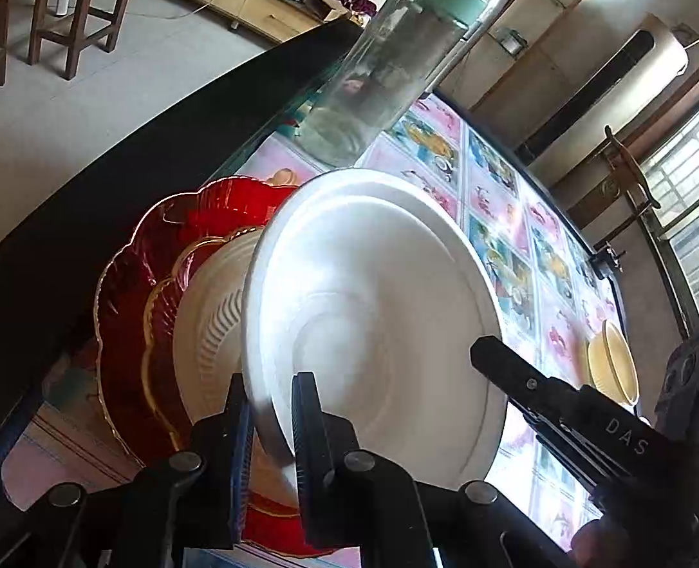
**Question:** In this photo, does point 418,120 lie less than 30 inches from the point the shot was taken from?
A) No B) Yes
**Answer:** B

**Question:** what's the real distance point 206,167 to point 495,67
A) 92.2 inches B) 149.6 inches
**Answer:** A

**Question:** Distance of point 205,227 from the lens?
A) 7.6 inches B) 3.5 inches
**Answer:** A

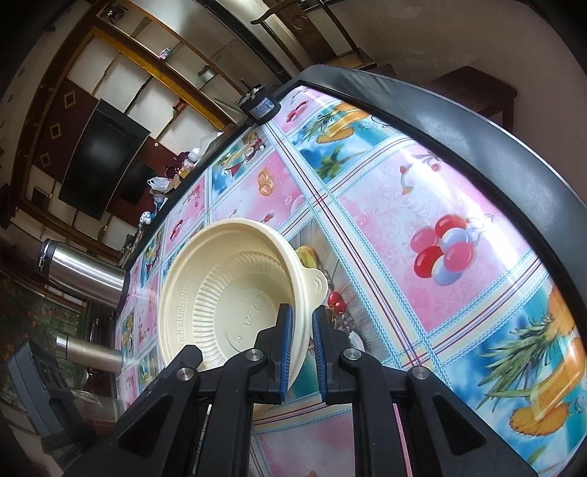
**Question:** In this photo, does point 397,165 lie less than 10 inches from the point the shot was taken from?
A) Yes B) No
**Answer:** A

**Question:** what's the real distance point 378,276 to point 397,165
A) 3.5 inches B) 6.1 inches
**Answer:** A

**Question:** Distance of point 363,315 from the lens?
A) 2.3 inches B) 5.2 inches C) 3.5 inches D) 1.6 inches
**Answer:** B

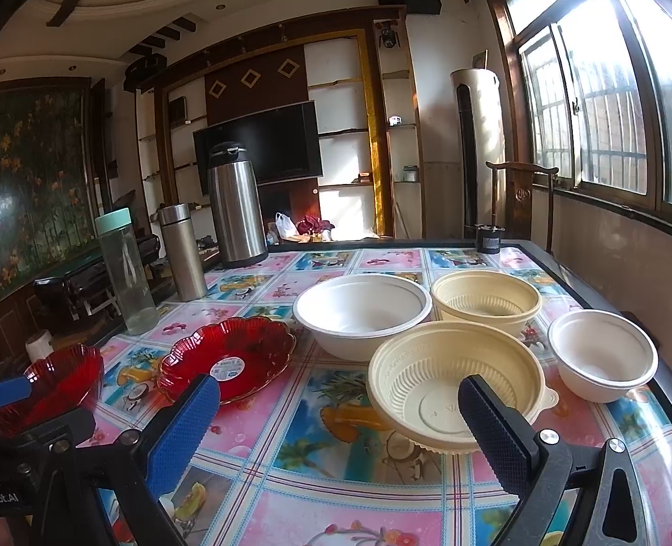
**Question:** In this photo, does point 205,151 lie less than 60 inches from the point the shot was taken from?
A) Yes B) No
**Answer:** B

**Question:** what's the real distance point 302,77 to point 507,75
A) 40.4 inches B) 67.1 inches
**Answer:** B

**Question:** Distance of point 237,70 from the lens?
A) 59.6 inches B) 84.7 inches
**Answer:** B

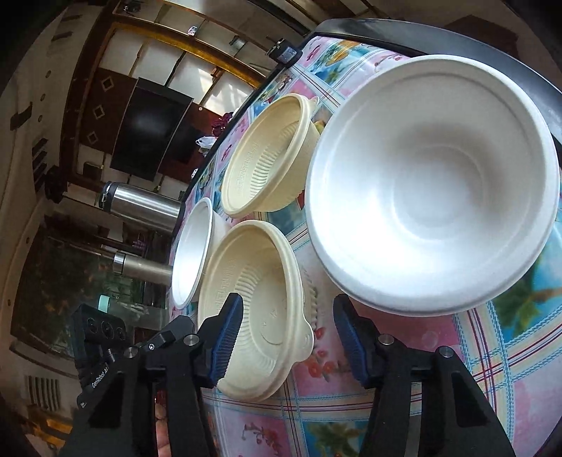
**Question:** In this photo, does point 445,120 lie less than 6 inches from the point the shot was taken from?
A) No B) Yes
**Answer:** B

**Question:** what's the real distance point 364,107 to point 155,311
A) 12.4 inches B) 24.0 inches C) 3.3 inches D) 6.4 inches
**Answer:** B

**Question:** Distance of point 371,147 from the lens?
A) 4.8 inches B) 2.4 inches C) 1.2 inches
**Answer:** A

